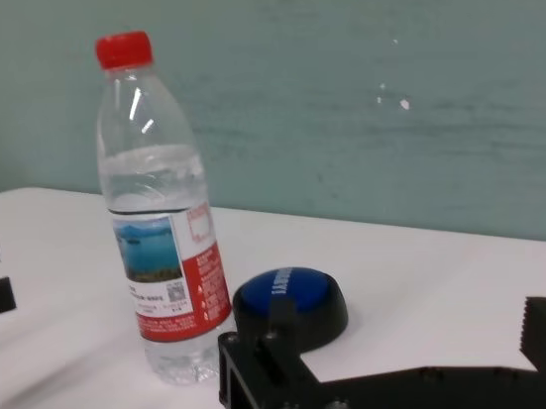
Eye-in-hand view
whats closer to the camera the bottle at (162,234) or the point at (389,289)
In the depth comparison of the bottle at (162,234) and the point at (389,289), the closer one is the bottle at (162,234).
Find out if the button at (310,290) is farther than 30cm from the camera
yes
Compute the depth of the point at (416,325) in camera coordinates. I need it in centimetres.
Seen from the camera, the point at (416,325) lies at a depth of 42.7cm.
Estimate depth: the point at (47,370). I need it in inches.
Seen from the camera, the point at (47,370) lies at a depth of 17.3in.
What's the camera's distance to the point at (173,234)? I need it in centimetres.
The point at (173,234) has a depth from the camera of 35.8cm.
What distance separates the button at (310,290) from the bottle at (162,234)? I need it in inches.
The Euclidean distance from the button at (310,290) to the bottle at (162,234) measures 4.8in.
